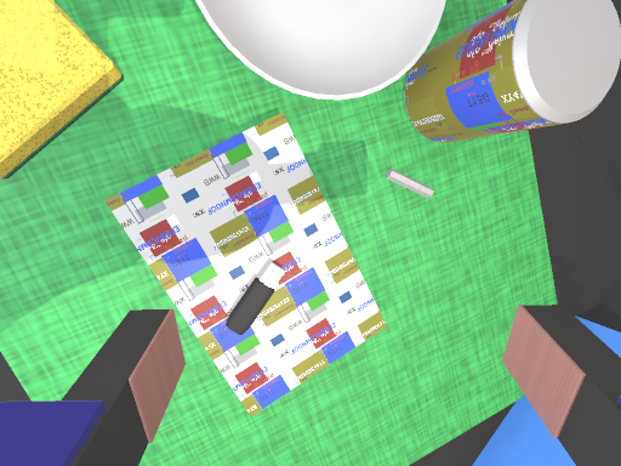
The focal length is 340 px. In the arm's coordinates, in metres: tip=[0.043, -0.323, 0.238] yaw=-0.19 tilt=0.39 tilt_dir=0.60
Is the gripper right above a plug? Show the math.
Plug: pixel (254, 299)
Spot straight below the gripper: (271, 251)
Offset right in the image ≈ -0.015 m
Offset up in the image ≈ -0.030 m
Image right, in the arm's axes = (cos(yaw), sin(yaw)) = (cos(-0.19), sin(-0.19)) = (0.982, -0.189)
Image up, in the arm's axes = (-sin(yaw), cos(yaw)) = (0.189, 0.982)
Move = offset right · image right + offset up · image up = -0.015 · (0.982, -0.189) + (-0.030) · (0.189, 0.982) = (-0.020, -0.027) m
Target = tip + move = (0.043, -0.323) + (-0.020, -0.027) = (0.023, -0.350) m
Length of the move = √((-0.020)² + (-0.027)²) = 0.034 m
Lined up (within 0.02 m)? 0.034 ≥ 0.02, so no
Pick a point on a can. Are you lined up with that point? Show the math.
Can: pixel (517, 70)
Spot straight below the gripper: (271, 251)
Offset right in the image ≈ 0.115 m
Offset up in the image ≈ 0.103 m
Image right, in the arm's axes = (cos(yaw), sin(yaw)) = (cos(-0.19), sin(-0.19)) = (0.982, -0.189)
Image up, in the arm's axes = (-sin(yaw), cos(yaw)) = (0.189, 0.982)
Move = offset right · image right + offset up · image up = 0.115 · (0.982, -0.189) + 0.103 · (0.189, 0.982) = (0.132, 0.079) m
Target = tip + move = (0.043, -0.323) + (0.132, 0.079) = (0.175, -0.244) m
Length of the move = √(0.132² + 0.079²) = 0.154 m
Lined up (within 0.02 m)? 0.154 ≥ 0.02, so no
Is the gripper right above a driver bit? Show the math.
Driver bit: pixel (409, 183)
Spot straight below the gripper: (271, 251)
Offset right in the image ≈ 0.116 m
Offset up in the image ≈ 0.046 m
Image right, in the arm's axes = (cos(yaw), sin(yaw)) = (cos(-0.19), sin(-0.19)) = (0.982, -0.189)
Image up, in the arm's axes = (-sin(yaw), cos(yaw)) = (0.189, 0.982)
Move = offset right · image right + offset up · image up = 0.116 · (0.982, -0.189) + 0.046 · (0.189, 0.982) = (0.123, 0.023) m
Target = tip + move = (0.043, -0.323) + (0.123, 0.023) = (0.166, -0.300) m
Length of the move = √(0.123² + 0.023²) = 0.125 m
Lined up (within 0.02 m)? 0.125 ≥ 0.02, so no
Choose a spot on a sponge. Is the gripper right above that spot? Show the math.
Sponge: pixel (45, 78)
Spot straight below the gripper: (271, 251)
Offset right in the image ≈ -0.121 m
Offset up in the image ≈ 0.105 m
Image right, in the arm's axes = (cos(yaw), sin(yaw)) = (cos(-0.19), sin(-0.19)) = (0.982, -0.189)
Image up, in the arm's axes = (-sin(yaw), cos(yaw)) = (0.189, 0.982)
Move = offset right · image right + offset up · image up = -0.121 · (0.982, -0.189) + 0.105 · (0.189, 0.982) = (-0.099, 0.126) m
Target = tip + move = (0.043, -0.323) + (-0.099, 0.126) = (-0.056, -0.197) m
Length of the move = √((-0.099)² + 0.126²) = 0.160 m
Lined up (within 0.02 m)? 0.160 ≥ 0.02, so no
